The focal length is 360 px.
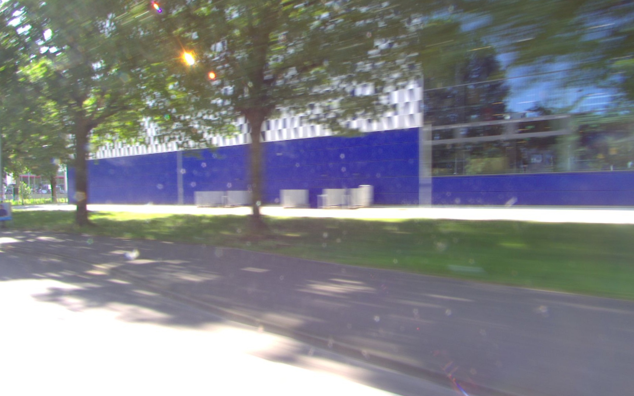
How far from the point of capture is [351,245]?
913 cm

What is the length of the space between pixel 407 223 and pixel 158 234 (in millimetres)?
9338

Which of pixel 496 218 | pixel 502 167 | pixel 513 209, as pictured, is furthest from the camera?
pixel 502 167

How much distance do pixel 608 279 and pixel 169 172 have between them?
33.9m

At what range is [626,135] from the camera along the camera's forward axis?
27.2 metres

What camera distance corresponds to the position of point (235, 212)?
22166mm

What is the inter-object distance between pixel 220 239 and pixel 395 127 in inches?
615

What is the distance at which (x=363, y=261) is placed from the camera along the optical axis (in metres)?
7.42

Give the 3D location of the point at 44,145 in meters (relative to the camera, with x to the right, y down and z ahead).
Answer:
(-13.17, -2.45, 17.34)

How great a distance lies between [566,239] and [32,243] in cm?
1639

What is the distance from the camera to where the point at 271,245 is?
33.2ft

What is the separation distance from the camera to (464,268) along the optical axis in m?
6.06

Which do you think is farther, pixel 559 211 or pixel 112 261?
pixel 559 211

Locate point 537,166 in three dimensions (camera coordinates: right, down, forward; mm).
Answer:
(11944, -1643, 19711)

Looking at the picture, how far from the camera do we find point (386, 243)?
10.3 m

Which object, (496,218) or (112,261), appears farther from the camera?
(496,218)

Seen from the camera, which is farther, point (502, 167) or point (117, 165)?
point (117, 165)

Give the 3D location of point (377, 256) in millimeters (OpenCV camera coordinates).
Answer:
(1287, 1210, 7726)

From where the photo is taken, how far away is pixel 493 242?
9729mm

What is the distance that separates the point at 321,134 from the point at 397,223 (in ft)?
43.2

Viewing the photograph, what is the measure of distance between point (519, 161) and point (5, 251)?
75.4 ft

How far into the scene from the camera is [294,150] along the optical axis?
27.2 meters

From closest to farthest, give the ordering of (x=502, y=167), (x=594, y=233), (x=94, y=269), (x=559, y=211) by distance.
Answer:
(x=94, y=269), (x=594, y=233), (x=559, y=211), (x=502, y=167)
